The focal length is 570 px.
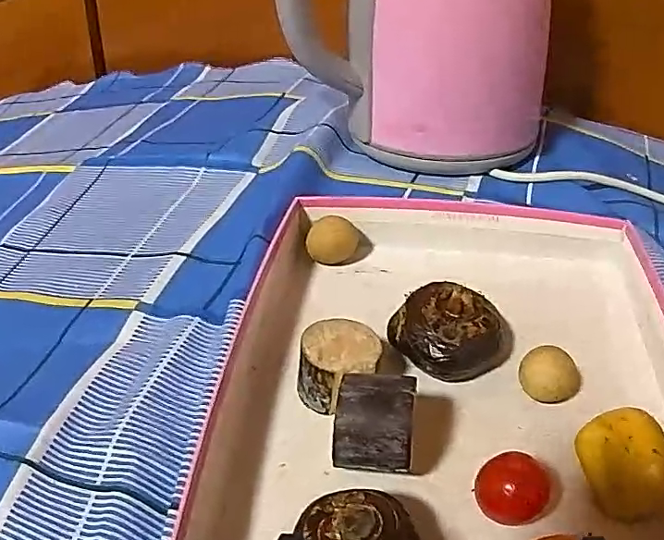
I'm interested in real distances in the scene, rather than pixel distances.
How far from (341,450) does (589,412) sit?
111 mm

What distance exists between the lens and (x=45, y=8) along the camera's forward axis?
2.295ft

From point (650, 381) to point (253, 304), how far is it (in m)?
0.18

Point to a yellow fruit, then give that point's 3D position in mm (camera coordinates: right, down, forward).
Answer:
[623, 461], at (103, 66, 175)

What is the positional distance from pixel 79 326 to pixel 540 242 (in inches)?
10.21

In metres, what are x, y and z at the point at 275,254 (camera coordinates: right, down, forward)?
(-0.028, -0.008, 0.281)

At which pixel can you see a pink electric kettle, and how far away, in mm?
[444,1], 328 mm

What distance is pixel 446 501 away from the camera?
19.1 centimetres

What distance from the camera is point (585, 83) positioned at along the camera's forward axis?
500 mm

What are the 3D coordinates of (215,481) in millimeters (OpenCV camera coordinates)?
(-43, 72, 188)

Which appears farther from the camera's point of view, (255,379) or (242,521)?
(255,379)

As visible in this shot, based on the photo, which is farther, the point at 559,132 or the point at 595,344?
the point at 559,132

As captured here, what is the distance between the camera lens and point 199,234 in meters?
0.36

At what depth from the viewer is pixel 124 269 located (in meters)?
0.34

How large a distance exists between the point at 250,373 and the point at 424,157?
0.22 meters

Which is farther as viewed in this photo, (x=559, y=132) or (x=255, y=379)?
(x=559, y=132)

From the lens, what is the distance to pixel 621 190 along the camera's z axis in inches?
14.81

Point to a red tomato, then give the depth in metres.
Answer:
(513, 486), 0.170 metres

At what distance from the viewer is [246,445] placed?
0.700 ft

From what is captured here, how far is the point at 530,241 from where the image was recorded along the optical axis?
30.4cm
